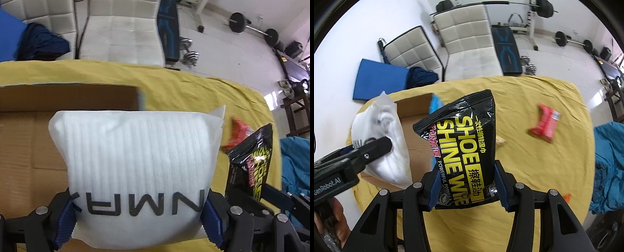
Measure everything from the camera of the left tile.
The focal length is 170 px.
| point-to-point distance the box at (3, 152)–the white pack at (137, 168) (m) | 0.347 |
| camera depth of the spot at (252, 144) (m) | 0.147 |
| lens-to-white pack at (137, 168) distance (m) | 0.081 |
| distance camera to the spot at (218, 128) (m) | 0.094 |
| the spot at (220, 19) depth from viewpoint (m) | 1.892 |
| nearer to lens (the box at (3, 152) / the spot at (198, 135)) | spot at (198, 135) |
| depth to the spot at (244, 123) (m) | 0.438 |
